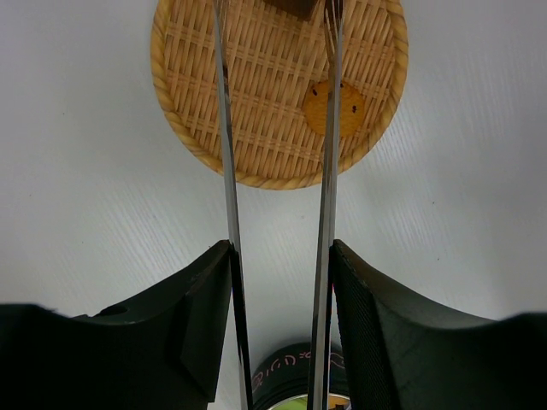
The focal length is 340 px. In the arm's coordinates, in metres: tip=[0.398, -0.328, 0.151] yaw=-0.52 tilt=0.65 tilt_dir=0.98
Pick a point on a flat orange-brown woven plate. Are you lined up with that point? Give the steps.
Flat orange-brown woven plate: pixel (197, 128)
Going straight down, the gripper lands at: (273, 193)
Gap right in the image: about -0.056 m
Gap up in the image: about 0.053 m
Image right, in the arm's axes = (cos(yaw), sin(yaw)) = (cos(-0.52), sin(-0.52)) = (0.868, -0.497)
Image up, in the arm's axes = (-sin(yaw), cos(yaw)) = (0.497, 0.868)
Move = gap right * image right + gap up * image up = -0.056 * (0.868, -0.497) + 0.053 * (0.497, 0.868) = (-0.022, 0.074) m
Goal = tip + move = (0.398, -0.328) + (-0.022, 0.074) = (0.376, -0.254) m
Length of the move = sqrt((-0.022)^2 + 0.074^2) = 0.077 m
Lined up (within 0.02 m)? 0.077 >= 0.02, so no
